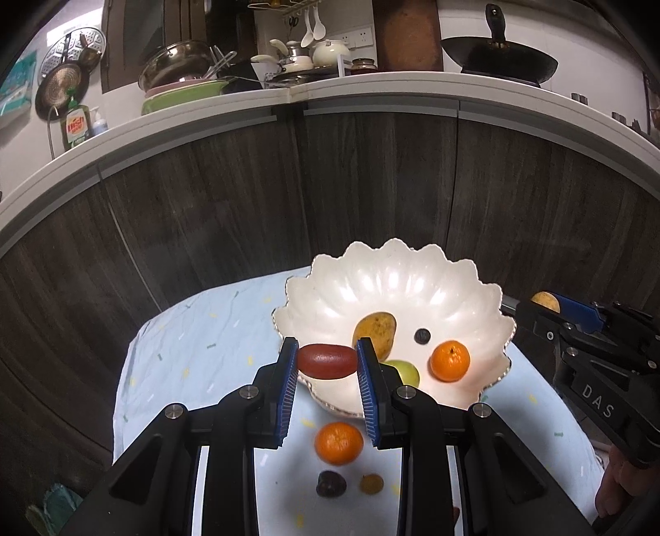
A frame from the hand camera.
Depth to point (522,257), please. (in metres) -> 0.352m
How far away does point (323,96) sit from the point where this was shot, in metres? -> 0.416m
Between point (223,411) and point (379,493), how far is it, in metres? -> 0.210m
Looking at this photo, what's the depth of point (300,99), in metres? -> 0.453m
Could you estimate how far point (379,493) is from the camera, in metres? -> 0.171m
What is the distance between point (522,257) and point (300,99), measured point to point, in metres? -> 0.551m
